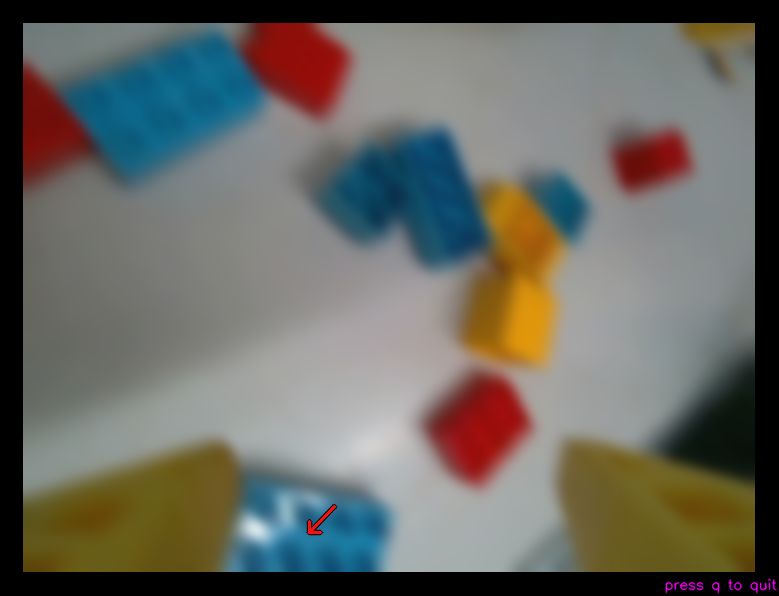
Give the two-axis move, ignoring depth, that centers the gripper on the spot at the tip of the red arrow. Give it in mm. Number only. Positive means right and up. -33, -84
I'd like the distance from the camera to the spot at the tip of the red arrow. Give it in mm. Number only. 172
